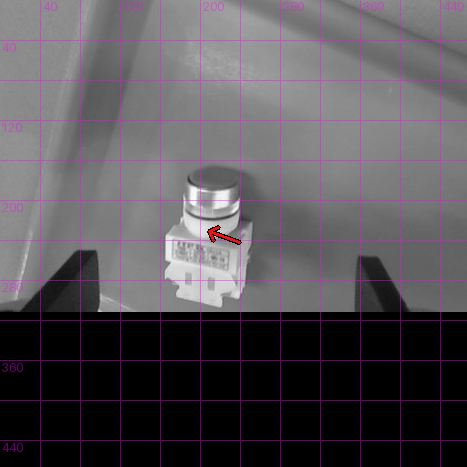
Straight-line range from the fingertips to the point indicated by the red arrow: 4.5 centimetres.
